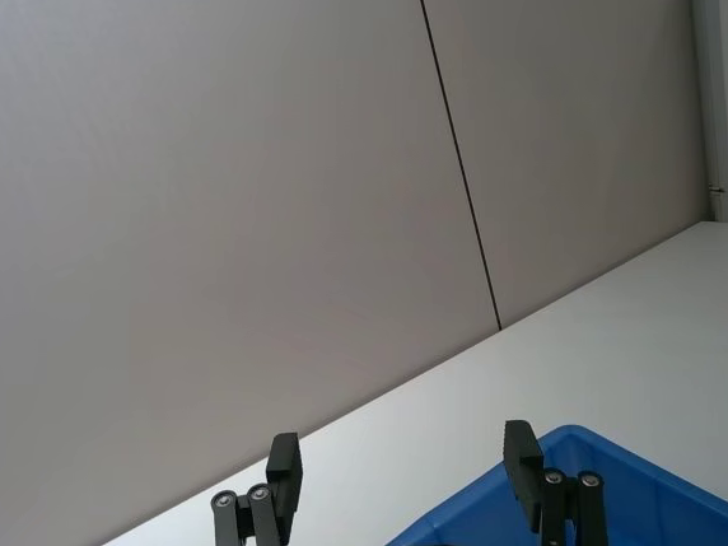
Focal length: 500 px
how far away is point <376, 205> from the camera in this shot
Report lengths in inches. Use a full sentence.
The camera sees point <376, 205> at a depth of 22.1 inches.

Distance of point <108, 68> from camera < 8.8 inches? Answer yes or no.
No

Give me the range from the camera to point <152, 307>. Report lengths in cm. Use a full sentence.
From the viewpoint of this photo, point <152, 307> is 47.6 centimeters away.

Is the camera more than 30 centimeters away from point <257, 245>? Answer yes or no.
Yes

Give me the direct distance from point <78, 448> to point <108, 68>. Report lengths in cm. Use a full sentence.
The 3D distance between point <78, 448> and point <108, 68> comes to 34.2 centimeters.

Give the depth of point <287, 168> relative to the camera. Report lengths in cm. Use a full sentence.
Measured from the camera, point <287, 168> is 51.3 centimeters away.

